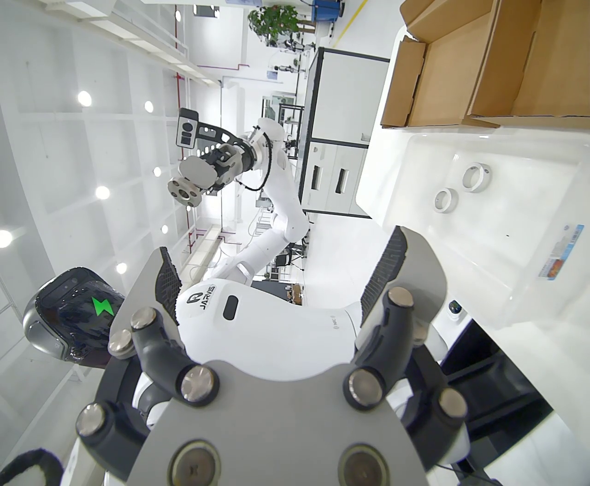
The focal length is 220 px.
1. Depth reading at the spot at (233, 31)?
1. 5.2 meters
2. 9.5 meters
1
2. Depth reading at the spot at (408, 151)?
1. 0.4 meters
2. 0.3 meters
1
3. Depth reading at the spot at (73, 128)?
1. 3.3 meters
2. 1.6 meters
1
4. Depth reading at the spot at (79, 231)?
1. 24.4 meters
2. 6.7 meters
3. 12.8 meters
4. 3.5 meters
4
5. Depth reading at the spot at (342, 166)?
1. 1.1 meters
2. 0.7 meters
1
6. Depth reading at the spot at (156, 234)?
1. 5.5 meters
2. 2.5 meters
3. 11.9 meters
1
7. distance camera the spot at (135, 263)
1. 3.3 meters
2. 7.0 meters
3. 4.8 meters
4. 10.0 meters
3
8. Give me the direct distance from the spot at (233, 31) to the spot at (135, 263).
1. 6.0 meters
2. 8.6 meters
1
